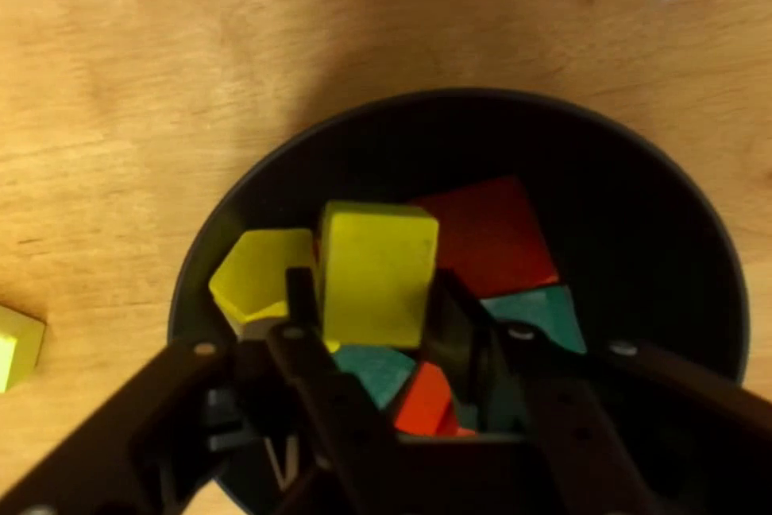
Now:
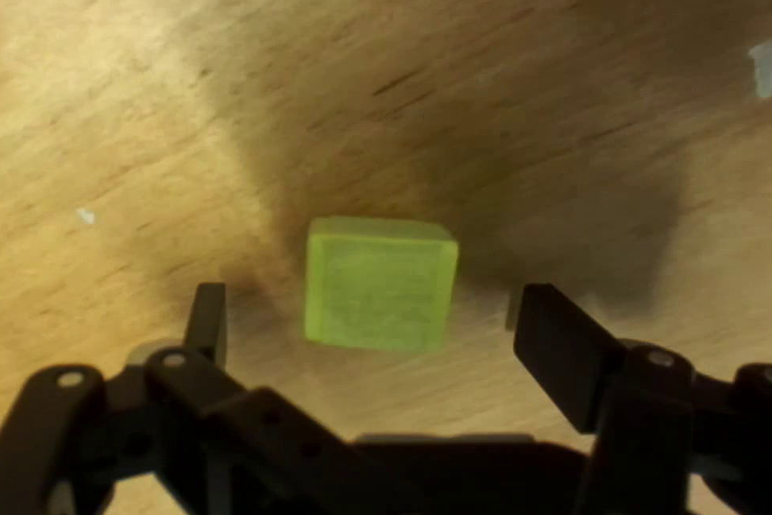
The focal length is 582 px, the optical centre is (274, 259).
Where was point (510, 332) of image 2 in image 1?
moved
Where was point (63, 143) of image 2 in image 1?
out of view
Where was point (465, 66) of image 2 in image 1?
[68, 245]
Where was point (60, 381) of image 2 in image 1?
on the gripper
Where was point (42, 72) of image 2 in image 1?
out of view
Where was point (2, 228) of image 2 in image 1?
out of view
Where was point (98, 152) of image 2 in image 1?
out of view
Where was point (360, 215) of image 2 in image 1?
[5, 304]
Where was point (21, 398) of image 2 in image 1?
on the gripper
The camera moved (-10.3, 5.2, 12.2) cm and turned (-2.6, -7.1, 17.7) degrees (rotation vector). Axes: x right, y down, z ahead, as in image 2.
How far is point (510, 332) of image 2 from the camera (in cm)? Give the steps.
In image 1: it moved, so can't triangulate
Depth ≈ 17.0 cm
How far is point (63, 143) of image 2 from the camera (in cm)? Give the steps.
In image 1: out of view, so can't triangulate
Depth ≈ 16.1 cm
